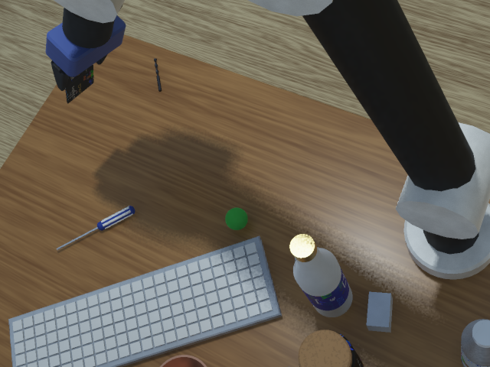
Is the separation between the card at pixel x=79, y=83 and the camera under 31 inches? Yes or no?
no
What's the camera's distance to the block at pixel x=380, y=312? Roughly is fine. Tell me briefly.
Measured from the camera, the block at pixel x=380, y=312 is 39 inches away.
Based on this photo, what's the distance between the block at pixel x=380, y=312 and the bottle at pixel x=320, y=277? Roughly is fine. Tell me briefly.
From the block at pixel x=380, y=312 to the bottle at pixel x=320, y=277 it is 6 inches.
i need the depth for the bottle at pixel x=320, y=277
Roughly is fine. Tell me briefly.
Seen from the camera, the bottle at pixel x=320, y=277 lies at a depth of 36 inches.
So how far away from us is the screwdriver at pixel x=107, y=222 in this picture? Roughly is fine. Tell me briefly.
The estimated depth of the screwdriver at pixel x=107, y=222 from the camera is 47 inches.
